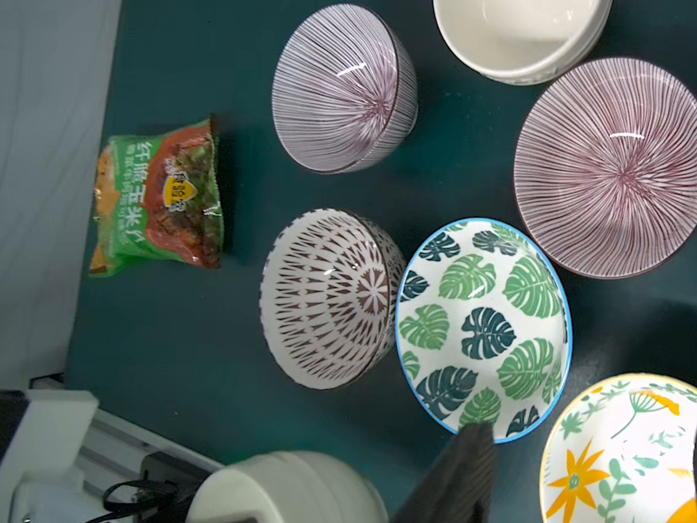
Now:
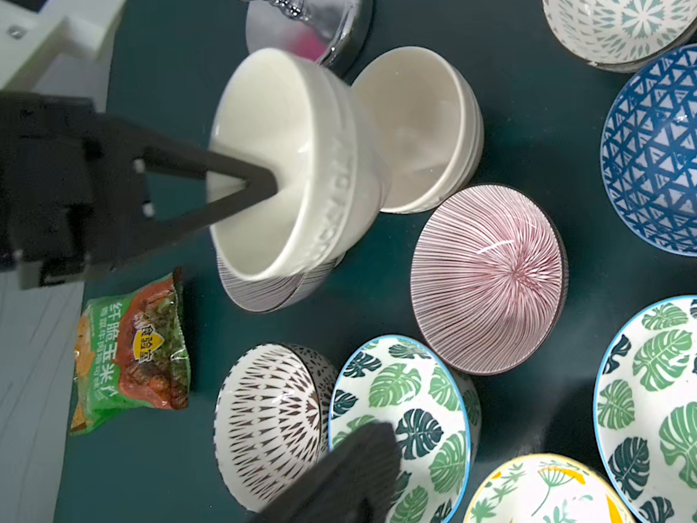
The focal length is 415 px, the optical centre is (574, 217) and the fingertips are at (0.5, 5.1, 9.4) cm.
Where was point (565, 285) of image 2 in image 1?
out of view
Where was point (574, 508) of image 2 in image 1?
[662, 438]
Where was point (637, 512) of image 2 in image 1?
out of view
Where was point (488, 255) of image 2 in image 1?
[594, 150]
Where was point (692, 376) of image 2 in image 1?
out of view
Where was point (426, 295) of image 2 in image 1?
[527, 180]
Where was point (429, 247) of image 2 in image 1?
[538, 126]
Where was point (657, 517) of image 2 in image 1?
out of view
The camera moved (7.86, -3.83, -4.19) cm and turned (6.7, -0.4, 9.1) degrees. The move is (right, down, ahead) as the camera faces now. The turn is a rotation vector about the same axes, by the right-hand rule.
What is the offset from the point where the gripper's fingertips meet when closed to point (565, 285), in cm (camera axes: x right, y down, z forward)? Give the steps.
In image 1: out of view, so can't triangulate
Depth ~ 26.5 cm
Right of the camera ~ -0.6 cm
Down from the camera ~ 4.0 cm
From the fingertips = (right, down, depth) - fingertips = (-0.6, 4.0, 26.5) - (0.5, 5.1, 9.4) = (-1.1, -1.1, 17.1) cm
Would closing now pinch that exact spot? no
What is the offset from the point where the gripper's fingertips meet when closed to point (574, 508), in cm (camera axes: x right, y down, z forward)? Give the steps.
In image 1: (662, 438)
Lens distortion: small
Corrected for the turn = (662, 438) rotated by (-6.7, 0.4, -9.1) degrees = (712, 486)
Disparity in x = 712 - 574 = 138 px
Pixels from centre = 712 - 574 = 138 px
Depth = (focal length * move right - pixels from centre * move ahead) / disparity = (415 * 7.86 - 138 * (-4.19)) / 138 = (3261.9 - (-578.22)) / 138 = 3840.12 / 138 = 27.8 cm
Right of the camera ~ 0.0 cm
Down from the camera ~ 18.2 cm
From the fingertips = (right, down, depth) - fingertips = (0.0, 18.2, 27.8) - (0.5, 5.1, 9.4) = (-0.5, 13.1, 18.4) cm
Would closing now pinch that exact spot? no
